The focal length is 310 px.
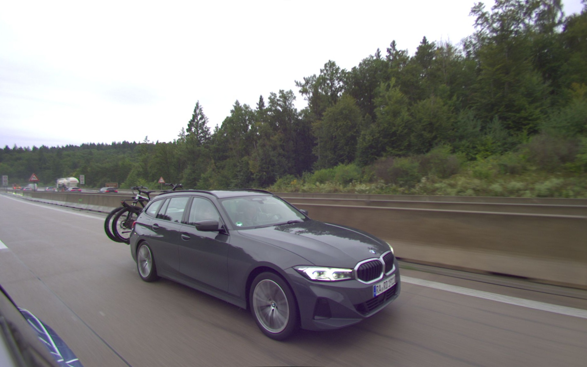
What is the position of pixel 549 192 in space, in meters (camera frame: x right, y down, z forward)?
(18.03, 0.68, 21.11)

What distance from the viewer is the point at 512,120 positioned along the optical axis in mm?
42296

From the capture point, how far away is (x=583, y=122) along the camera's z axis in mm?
33156

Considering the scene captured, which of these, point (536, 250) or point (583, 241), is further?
point (536, 250)

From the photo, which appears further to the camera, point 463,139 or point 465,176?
point 463,139

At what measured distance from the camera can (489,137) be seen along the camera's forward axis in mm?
43258

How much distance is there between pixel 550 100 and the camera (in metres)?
41.2

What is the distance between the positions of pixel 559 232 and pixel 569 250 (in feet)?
0.86

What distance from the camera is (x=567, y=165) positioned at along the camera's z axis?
22672mm

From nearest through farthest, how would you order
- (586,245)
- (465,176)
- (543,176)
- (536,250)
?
(586,245)
(536,250)
(543,176)
(465,176)

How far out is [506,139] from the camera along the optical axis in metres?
42.7

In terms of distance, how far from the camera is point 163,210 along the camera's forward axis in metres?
6.37

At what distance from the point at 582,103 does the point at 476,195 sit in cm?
2465

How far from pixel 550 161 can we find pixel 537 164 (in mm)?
2407

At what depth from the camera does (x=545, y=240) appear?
4.69m

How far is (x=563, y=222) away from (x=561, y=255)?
490 mm

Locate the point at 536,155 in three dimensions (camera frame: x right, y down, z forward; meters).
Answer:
(20.61, -2.16, 25.37)

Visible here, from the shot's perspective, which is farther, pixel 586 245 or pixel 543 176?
pixel 543 176

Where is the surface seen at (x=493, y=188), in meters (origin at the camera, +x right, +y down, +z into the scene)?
(16.02, 0.45, 23.86)

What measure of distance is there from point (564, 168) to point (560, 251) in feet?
87.2

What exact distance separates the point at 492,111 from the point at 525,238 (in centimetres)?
4729

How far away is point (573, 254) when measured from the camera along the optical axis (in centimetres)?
445

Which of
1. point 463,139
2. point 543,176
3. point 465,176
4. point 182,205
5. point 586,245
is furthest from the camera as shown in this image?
point 463,139
